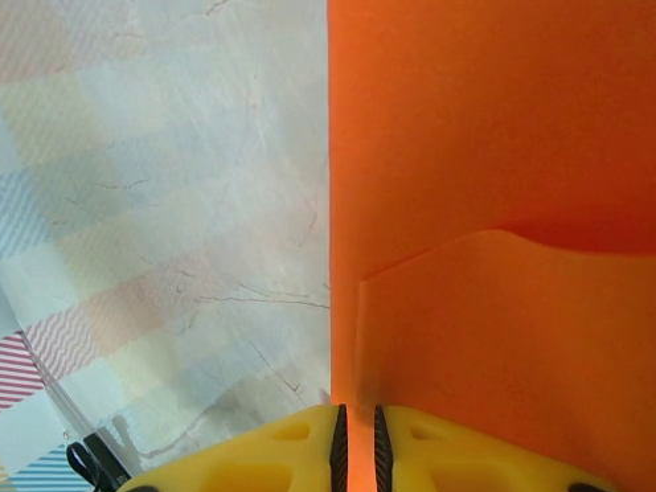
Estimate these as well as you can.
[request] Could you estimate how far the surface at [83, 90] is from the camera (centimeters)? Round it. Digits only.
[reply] 14
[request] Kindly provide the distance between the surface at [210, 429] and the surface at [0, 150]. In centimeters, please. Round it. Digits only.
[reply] 18
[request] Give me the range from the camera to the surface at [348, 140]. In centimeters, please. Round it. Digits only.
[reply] 7
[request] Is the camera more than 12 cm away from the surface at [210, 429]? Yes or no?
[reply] yes
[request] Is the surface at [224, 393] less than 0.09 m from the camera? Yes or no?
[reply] no
